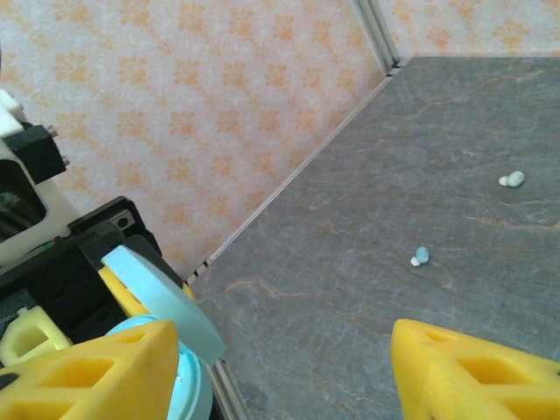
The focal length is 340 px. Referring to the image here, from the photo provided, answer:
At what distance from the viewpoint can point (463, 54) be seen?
26.44 inches

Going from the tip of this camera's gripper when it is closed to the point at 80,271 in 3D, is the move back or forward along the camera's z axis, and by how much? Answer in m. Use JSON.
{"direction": "forward", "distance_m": 0.078}

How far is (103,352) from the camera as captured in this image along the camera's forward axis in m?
0.072

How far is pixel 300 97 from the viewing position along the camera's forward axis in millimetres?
775

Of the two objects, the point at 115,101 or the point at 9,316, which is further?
the point at 115,101

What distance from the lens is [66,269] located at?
0.545 ft

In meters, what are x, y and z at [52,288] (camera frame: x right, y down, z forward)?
(-0.112, 0.039, 0.164)

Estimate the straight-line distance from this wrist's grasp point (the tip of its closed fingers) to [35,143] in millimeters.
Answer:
125

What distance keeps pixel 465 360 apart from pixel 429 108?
641 mm

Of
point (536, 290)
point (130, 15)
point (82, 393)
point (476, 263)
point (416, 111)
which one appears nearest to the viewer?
point (82, 393)

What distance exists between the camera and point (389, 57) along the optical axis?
0.821 metres

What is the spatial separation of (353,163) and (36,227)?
1.842 ft

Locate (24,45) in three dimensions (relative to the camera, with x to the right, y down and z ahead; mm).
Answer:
(-396, -248, 518)

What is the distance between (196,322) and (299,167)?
0.669m

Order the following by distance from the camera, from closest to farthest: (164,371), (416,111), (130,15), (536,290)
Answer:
(164,371) → (536,290) → (130,15) → (416,111)

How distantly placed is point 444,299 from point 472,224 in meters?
0.109

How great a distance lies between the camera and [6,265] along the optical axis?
155mm

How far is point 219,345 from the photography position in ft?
0.341

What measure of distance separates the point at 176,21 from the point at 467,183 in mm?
554

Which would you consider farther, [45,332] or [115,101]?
[115,101]

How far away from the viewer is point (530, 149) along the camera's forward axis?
1.505 ft

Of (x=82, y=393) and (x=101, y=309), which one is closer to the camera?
(x=82, y=393)

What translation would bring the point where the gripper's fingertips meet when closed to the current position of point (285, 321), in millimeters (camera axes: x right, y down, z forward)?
(3, 135, 416)

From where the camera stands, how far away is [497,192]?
0.447 m

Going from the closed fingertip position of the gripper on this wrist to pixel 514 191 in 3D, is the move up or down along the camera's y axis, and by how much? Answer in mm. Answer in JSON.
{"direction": "up", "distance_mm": 56}

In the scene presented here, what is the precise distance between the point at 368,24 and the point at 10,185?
2.699 feet

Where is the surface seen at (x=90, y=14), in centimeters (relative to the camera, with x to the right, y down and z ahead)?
(-31.0, -30.9, 54.3)
